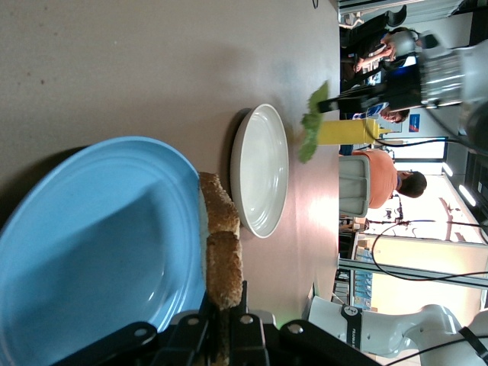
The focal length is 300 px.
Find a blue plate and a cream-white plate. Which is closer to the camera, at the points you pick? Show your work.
Blue plate: at (101, 243), depth ~ 20.3 cm
Cream-white plate: at (260, 148), depth ~ 47.6 cm
Comparison: 20.3 < 47.6
Answer: blue plate
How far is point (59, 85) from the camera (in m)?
0.181
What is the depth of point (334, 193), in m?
1.328
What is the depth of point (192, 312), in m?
0.137
